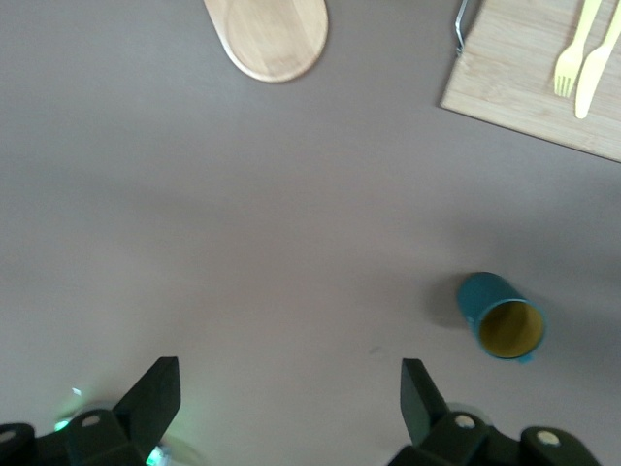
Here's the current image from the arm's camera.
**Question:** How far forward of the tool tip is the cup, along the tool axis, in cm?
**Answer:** Estimated 34.6 cm.

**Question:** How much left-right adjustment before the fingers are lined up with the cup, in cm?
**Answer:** Maybe 27.1 cm right.

